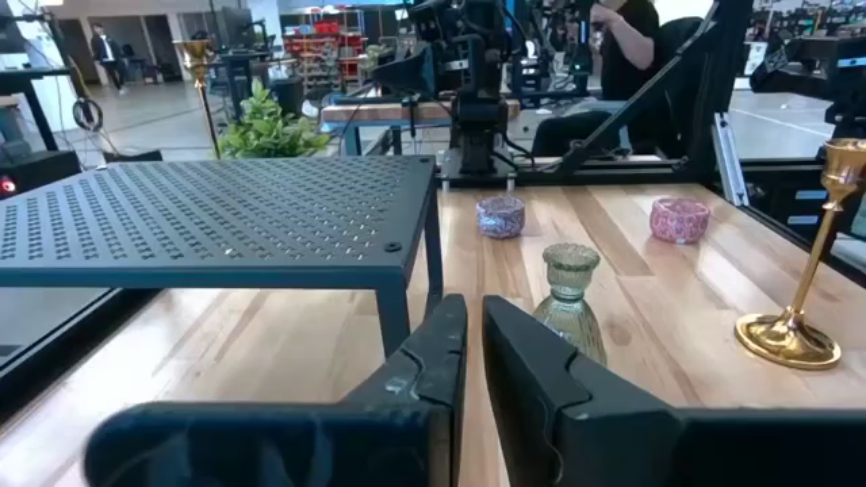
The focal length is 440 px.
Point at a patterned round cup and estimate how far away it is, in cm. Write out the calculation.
Pixel: (681, 214)
Opposite edges: (675, 243), (683, 199)
Apparent size = sqrt((683 - 675)^2 + (243 - 199)^2) = 45 px
Physical size: about 5.7 cm
Depth = focal length * physical size / apparent size = 440 * 5.7 / 45 = 55.7 cm
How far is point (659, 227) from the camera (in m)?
0.54
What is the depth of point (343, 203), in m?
0.30
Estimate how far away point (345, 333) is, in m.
0.40
